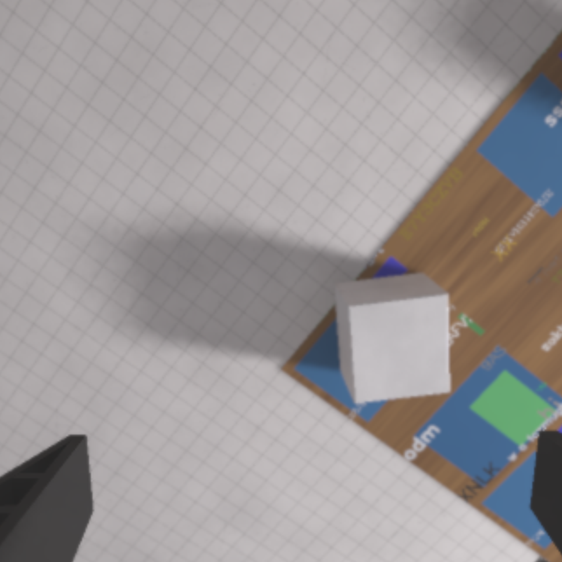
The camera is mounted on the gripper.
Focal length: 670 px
Q1. What's the distance between the gripper's fingertips and the box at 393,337?
a. 47.3cm
b. 29.6cm
c. 75.8cm
d. 18.5cm
A1. b.

Q2. Current distance from fingertips to point 215,363?
a. 22.3cm
b. 55.8cm
c. 35.3cm
d. 88.3cm
A2. c.

Q3. please estimate depth for point 402,465
a. 76.3cm
b. 52.1cm
A3. b.

Q4. Would you say point 402,465 is left or right of the gripper?
a. right
b. left
A4. a.

Q5. How much more must the gripper move forward for its fingers to be level with point 91,363?
a. 33.7cm
b. 60.9cm
A5. a.

